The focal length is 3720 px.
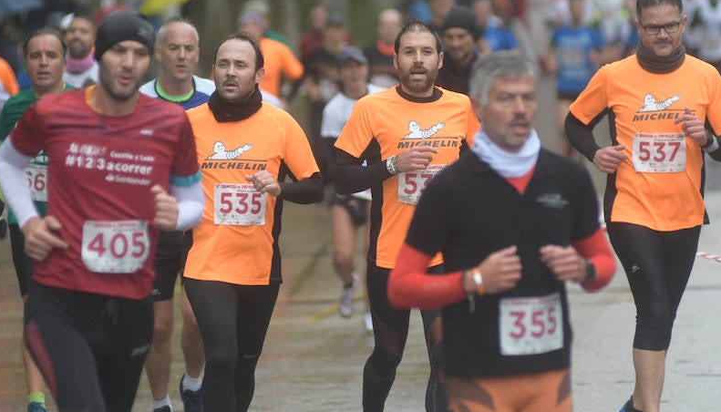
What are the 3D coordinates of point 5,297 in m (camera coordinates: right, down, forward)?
(-2.63, 0.68, 27.59)

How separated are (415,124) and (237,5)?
63.7 metres

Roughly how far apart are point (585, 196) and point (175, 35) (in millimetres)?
5727

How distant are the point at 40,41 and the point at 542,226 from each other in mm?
8673

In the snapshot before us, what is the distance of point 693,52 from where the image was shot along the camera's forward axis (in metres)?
21.8

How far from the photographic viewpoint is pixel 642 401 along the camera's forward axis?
1560cm

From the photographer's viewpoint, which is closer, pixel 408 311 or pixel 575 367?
pixel 408 311

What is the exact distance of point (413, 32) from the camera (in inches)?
607

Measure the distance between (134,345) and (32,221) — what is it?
0.55m

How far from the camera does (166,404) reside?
1748 centimetres

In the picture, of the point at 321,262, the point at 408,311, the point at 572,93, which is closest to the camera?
the point at 408,311

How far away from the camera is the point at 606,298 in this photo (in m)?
25.9

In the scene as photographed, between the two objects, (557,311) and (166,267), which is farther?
(166,267)

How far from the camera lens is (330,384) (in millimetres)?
20248

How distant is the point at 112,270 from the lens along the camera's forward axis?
1197 cm

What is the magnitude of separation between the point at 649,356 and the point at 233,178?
1.91 metres

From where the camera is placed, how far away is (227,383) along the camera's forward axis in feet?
48.4

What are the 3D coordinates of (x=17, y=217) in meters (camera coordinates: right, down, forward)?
(-1.13, 0.04, 12.23)

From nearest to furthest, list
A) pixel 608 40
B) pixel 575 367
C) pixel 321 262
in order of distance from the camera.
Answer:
1. pixel 575 367
2. pixel 321 262
3. pixel 608 40

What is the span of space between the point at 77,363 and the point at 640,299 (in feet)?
15.0

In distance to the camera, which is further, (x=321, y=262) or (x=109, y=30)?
(x=321, y=262)

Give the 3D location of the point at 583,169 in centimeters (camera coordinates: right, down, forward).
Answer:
(69, -11, 1146)

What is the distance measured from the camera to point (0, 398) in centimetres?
2005
